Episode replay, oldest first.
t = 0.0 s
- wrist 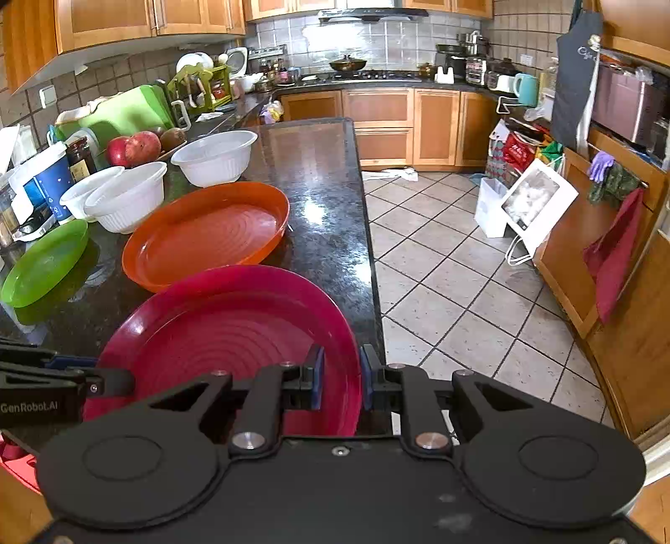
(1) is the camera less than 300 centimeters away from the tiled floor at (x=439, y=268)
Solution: Yes
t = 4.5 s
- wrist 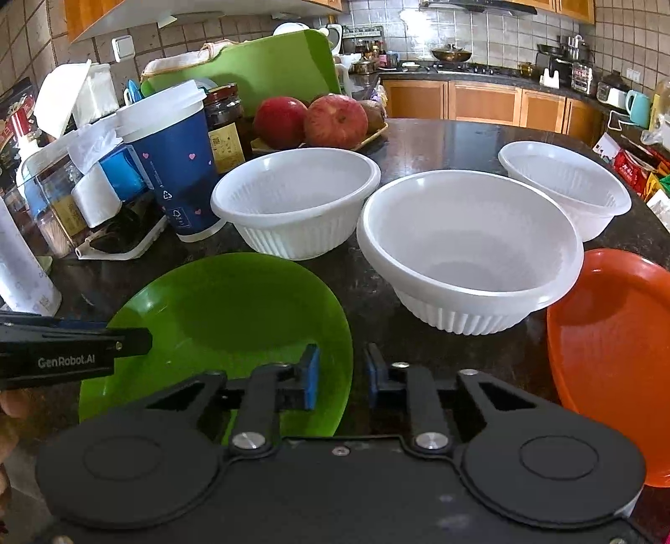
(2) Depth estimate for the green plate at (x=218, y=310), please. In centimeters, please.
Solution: 20.4 centimeters
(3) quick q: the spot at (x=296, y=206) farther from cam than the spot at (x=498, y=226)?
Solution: Yes
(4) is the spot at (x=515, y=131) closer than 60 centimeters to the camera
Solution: Yes
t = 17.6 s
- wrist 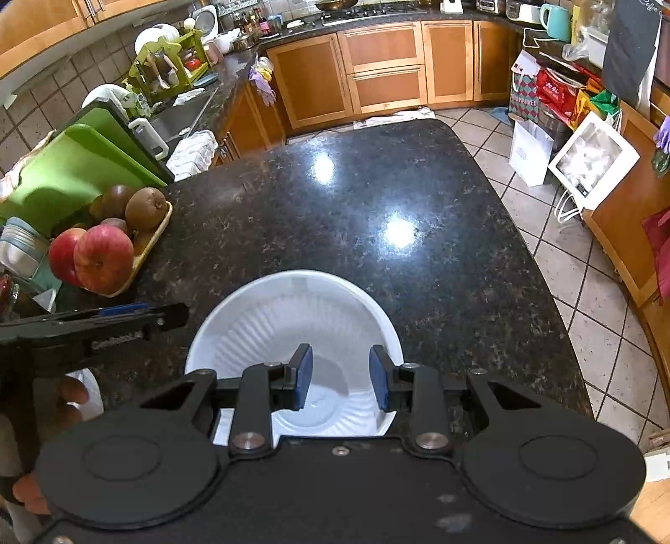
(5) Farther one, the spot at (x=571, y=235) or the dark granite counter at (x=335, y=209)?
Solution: The spot at (x=571, y=235)
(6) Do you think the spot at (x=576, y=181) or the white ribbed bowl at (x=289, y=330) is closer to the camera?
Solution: The white ribbed bowl at (x=289, y=330)
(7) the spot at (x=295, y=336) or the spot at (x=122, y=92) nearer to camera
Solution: The spot at (x=295, y=336)
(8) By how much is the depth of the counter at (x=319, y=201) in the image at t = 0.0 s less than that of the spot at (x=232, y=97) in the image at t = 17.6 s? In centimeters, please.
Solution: 75.0 centimeters
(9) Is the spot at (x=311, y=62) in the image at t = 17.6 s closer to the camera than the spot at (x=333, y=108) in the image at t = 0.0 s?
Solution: Yes
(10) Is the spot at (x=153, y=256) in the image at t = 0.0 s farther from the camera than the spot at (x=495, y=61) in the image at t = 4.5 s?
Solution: No
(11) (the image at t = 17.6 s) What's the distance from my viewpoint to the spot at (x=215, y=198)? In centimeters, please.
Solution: 36.7 centimeters
